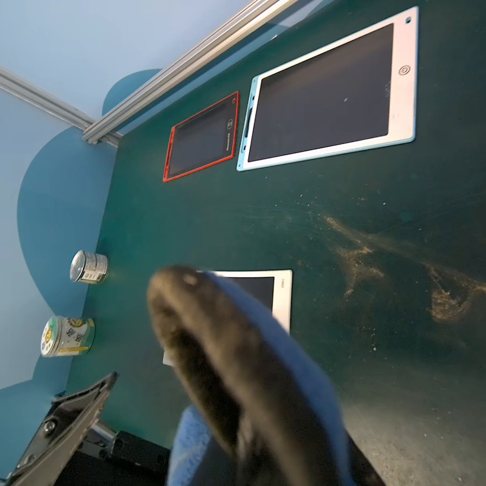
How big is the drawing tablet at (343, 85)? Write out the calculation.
True size ≈ 28.0 cm
Edges: (248, 102), (416, 73)
Apparent size = √((416 − 248)² + (102 − 73)²) = 170 px
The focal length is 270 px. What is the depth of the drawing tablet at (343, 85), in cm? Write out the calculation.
Depth = focal length × true size / apparent size = 270 × 28.0 / 170 = 44.5 cm
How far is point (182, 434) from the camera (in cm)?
6.9
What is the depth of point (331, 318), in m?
0.33
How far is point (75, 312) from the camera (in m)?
0.77
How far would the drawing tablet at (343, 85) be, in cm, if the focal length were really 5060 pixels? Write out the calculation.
Depth = focal length × true size / apparent size = 5060 × 28.0 / 170 = 833.4 cm
